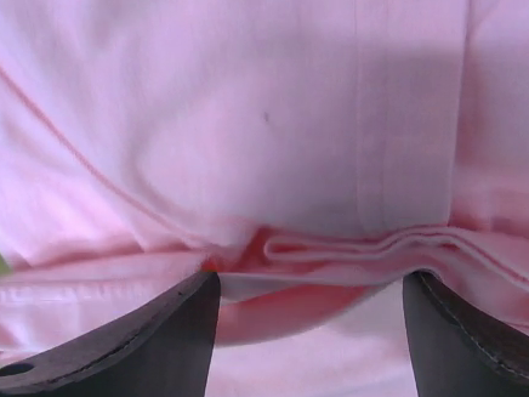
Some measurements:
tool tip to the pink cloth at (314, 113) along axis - 16 mm
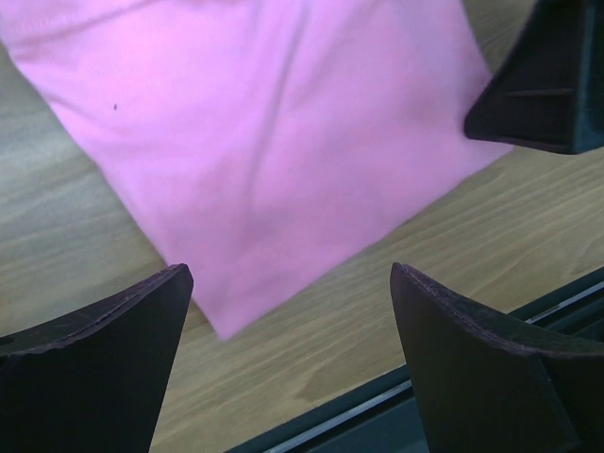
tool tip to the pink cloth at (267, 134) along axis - 99 mm
